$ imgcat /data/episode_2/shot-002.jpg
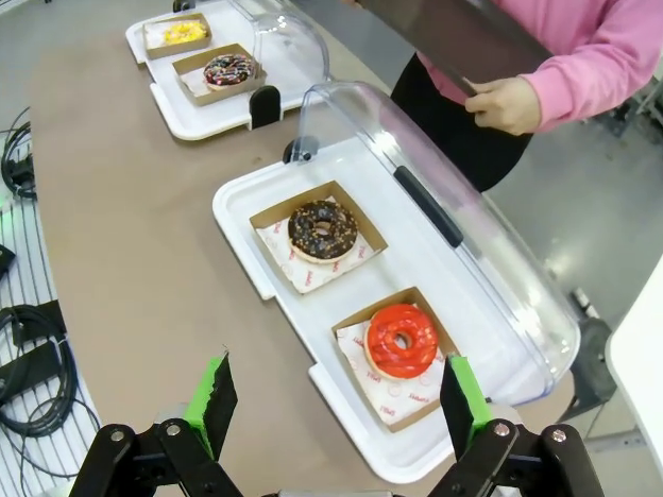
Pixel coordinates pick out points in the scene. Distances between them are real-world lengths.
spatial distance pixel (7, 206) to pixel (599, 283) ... 2482 millimetres
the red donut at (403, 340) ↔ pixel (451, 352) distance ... 65 millimetres
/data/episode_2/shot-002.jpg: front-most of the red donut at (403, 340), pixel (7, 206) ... The red donut at (403, 340)
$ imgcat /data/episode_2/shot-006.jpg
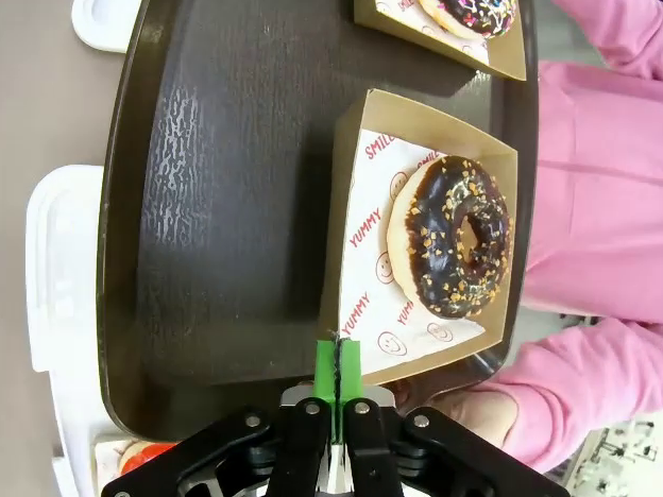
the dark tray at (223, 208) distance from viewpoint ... 181 millimetres
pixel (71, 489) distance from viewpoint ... 273 millimetres
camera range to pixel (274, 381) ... 207 millimetres
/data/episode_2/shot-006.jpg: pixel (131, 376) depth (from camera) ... 157 millimetres
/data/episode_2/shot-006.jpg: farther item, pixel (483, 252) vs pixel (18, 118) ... Pixel (18, 118)
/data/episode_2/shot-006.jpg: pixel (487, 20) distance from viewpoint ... 206 millimetres
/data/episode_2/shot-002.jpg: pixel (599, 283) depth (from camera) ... 1765 millimetres
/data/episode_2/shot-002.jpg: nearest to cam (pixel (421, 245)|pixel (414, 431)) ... Pixel (414, 431)
